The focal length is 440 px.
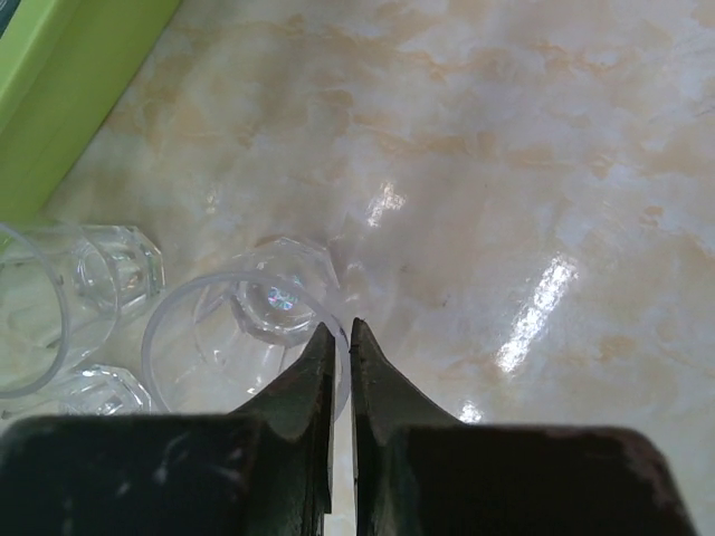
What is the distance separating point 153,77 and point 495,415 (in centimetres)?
21.7

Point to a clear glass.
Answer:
(240, 324)

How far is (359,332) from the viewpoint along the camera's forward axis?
13.2cm

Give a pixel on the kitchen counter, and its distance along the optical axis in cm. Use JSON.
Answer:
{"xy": [503, 168], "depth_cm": 18.0}

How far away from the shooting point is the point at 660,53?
16.4 centimetres

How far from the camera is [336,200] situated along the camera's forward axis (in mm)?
192

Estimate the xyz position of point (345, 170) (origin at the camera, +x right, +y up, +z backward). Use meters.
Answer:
(-0.005, 0.044, -0.189)

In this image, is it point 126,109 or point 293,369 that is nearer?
point 293,369

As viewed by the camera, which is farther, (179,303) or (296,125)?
(179,303)

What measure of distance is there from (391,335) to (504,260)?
60 millimetres

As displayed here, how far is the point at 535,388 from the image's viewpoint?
19.5 centimetres

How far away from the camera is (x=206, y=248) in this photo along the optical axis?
0.673 feet

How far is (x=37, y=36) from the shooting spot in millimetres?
116

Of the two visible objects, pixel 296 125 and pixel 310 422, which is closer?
pixel 310 422

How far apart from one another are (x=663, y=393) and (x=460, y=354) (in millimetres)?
88

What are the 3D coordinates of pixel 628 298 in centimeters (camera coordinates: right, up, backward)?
(11.4, -1.1, -18.3)

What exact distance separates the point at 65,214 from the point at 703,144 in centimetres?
28.1

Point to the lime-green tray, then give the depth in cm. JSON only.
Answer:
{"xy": [67, 101], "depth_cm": 15.3}

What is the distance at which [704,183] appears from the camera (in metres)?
0.170

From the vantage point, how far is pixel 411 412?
0.077 metres
